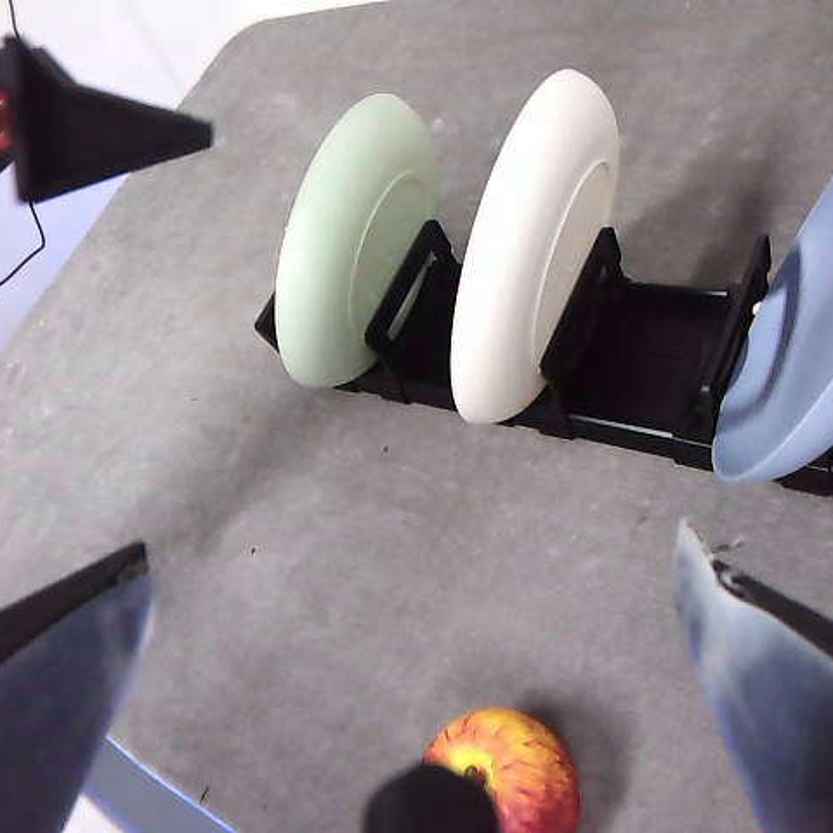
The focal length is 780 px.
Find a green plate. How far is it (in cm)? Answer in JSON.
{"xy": [353, 236], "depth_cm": 46.2}
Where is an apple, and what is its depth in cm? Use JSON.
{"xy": [507, 771], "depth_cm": 35.0}
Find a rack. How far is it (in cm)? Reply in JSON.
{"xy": [634, 372], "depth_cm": 49.9}
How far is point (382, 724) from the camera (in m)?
0.457
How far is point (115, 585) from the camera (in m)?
0.114
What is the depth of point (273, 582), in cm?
54.4
